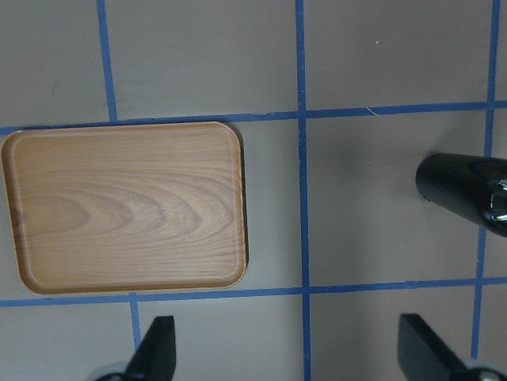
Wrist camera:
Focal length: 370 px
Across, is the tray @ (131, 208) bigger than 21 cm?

yes

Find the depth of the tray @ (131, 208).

49.2 cm

